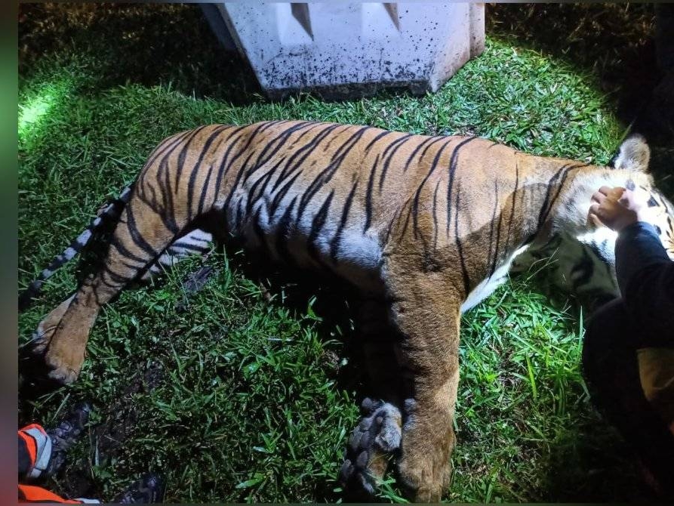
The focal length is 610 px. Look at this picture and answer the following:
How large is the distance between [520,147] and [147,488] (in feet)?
4.94

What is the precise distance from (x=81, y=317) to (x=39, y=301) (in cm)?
16

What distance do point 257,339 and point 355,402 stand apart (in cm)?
35

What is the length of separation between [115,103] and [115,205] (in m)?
0.32

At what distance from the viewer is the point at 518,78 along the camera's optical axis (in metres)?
1.83

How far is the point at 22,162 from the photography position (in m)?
1.95

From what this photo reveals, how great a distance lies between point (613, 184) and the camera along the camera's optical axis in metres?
1.76

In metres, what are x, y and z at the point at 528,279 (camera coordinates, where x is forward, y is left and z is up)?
(1.77, -0.56, -0.08)

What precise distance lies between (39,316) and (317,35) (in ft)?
4.05

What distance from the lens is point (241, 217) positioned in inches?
76.4

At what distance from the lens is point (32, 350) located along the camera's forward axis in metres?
1.92

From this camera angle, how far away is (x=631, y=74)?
1811 mm

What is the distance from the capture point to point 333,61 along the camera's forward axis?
6.09 ft

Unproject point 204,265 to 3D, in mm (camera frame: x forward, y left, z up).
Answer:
(1904, 412, -39)

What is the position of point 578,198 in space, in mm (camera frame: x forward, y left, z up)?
(1752, -705, 160)

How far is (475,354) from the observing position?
177cm

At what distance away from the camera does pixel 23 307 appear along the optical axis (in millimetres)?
1944

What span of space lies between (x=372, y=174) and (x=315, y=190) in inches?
7.3
